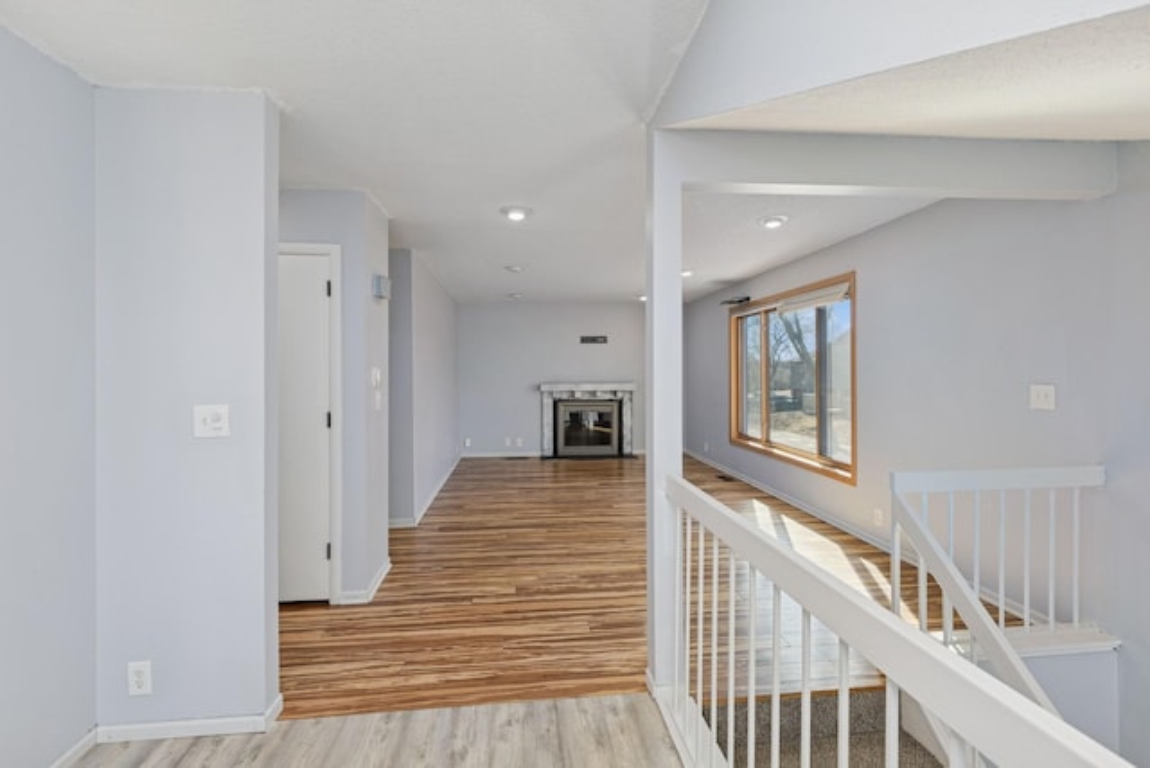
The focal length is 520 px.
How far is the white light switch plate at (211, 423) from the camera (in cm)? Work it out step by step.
Edges: (193, 421), (229, 421)
True size ≈ 13.2 cm
Apparent size = 229 - 193 = 36 px
Distance = focal length · true size / apparent size = 520 · 13.2 / 36 = 190.7 cm
